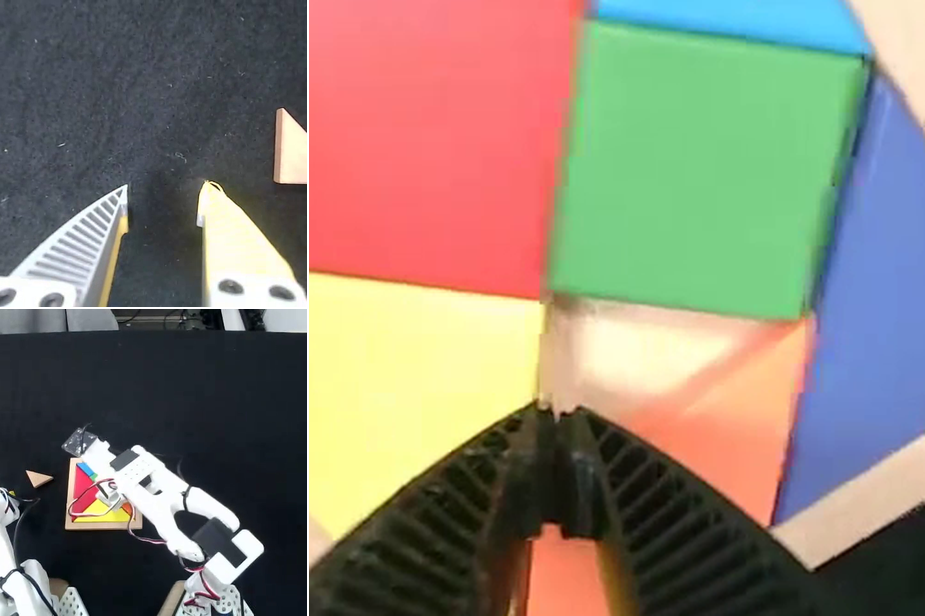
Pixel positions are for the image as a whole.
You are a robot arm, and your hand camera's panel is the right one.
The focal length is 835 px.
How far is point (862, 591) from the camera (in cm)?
14.3
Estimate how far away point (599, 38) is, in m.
0.109
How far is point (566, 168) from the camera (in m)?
0.114
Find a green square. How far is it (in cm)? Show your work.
Location: (703, 170)
Edges: (687, 307), (725, 39)
Apparent size = √((725 - 687)² + (307 - 39)²) = 271 px
Real size ≈ 3.7 cm
Distance from the camera = focal length · real size / apparent size = 835 · 3.7 / 271 = 11.4 cm
